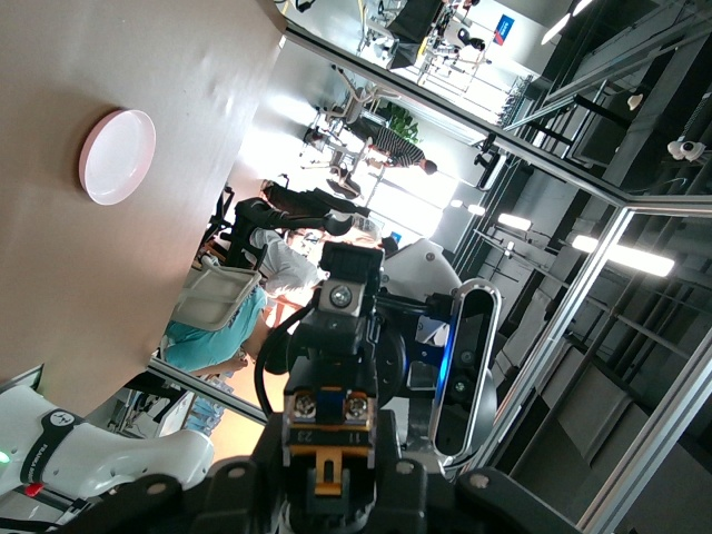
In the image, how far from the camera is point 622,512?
813 mm

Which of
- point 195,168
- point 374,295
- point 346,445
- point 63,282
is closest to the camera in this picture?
point 346,445

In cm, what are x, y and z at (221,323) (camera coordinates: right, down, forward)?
(-59.6, 22.3, 186.5)

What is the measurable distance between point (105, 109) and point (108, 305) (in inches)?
18.79

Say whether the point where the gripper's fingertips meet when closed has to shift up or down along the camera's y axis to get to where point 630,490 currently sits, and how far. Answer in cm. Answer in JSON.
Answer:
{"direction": "down", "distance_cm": 35.1}

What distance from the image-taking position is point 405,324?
10.35 inches

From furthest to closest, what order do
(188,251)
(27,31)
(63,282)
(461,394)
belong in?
(188,251) → (63,282) → (27,31) → (461,394)

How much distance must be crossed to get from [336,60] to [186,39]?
596 mm

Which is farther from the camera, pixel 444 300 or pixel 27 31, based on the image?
pixel 27 31

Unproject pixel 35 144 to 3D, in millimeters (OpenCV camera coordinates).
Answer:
(-450, -177, 592)

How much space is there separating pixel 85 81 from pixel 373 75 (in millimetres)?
892

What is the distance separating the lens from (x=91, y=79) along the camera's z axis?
0.63 metres

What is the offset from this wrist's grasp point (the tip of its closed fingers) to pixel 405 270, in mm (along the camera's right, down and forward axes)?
(42, -63, 132)

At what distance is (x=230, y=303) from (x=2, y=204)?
1397 mm

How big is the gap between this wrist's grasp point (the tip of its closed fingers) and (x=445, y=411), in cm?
10.5

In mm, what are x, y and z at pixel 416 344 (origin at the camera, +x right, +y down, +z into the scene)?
(35, 45, 267)

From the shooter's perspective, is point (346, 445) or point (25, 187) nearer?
point (346, 445)

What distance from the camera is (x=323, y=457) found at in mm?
124

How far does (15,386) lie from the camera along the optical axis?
2.572 feet

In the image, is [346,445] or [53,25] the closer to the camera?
[346,445]

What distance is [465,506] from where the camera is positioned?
0.10 meters

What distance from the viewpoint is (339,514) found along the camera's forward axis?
12.6cm

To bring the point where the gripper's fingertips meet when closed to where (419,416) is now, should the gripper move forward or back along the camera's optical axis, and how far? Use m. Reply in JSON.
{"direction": "forward", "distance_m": 0.115}

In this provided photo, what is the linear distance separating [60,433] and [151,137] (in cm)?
56.0

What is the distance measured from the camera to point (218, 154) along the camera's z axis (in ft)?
3.87

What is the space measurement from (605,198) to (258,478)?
137.2cm

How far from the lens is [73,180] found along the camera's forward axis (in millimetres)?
693
